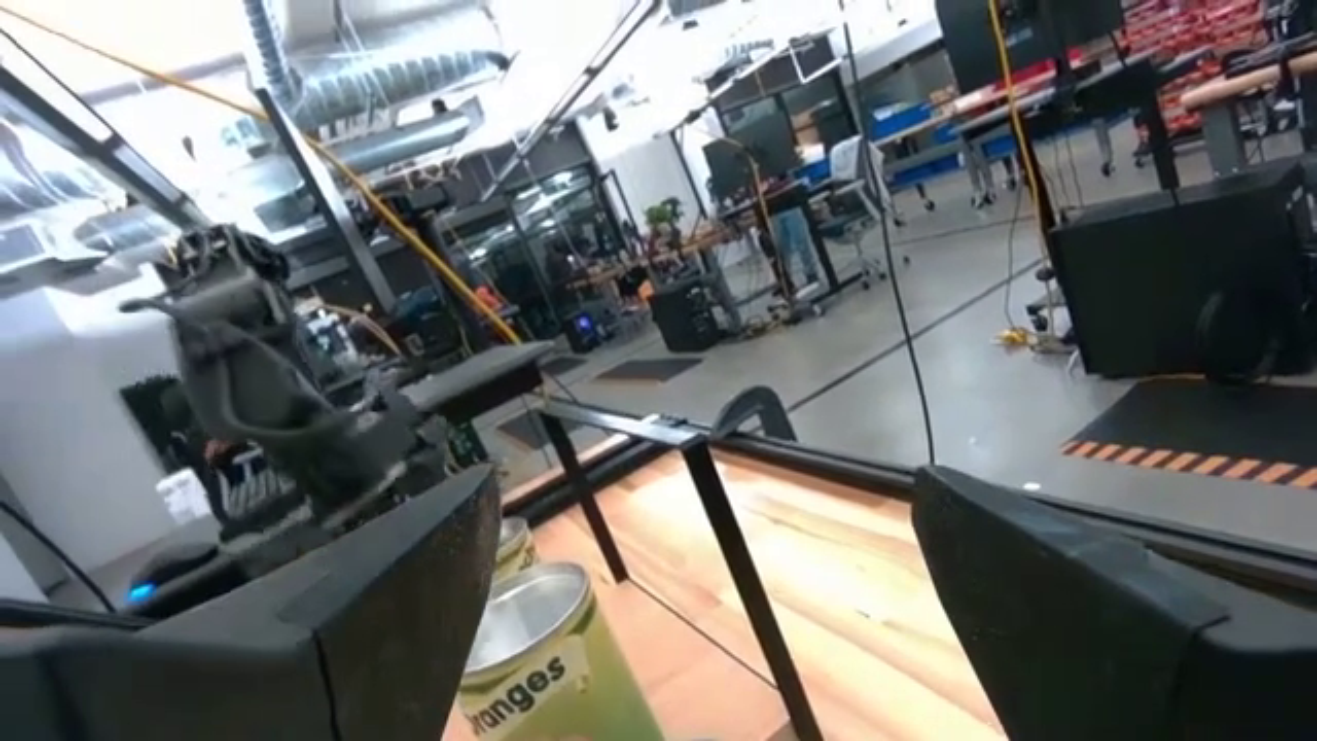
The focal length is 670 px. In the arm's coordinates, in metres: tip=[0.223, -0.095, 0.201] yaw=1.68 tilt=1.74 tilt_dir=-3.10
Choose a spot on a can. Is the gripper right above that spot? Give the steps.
Can: pixel (550, 688)
Going straight down, the gripper lands: below the picture
Gap right in the picture: about -0.090 m
Gap up in the picture: about 0.116 m
Picture right, in the arm's axes = (cos(yaw), sin(yaw)) = (cos(1.68), sin(1.68)) = (-0.109, 0.994)
Picture up, in the arm's axes = (-sin(yaw), cos(yaw)) = (-0.994, -0.109)
Move = gap right * picture right + gap up * picture up = -0.090 * (-0.109, 0.994) + 0.116 * (-0.994, -0.109) = (-0.105, -0.102) m
Goal = tip + move = (0.223, -0.095) + (-0.105, -0.102) = (0.118, -0.197) m
Length of the move = sqrt((-0.105)^2 + (-0.102)^2) = 0.146 m
Lined up (within 0.02 m)? 0.146 >= 0.02, so no
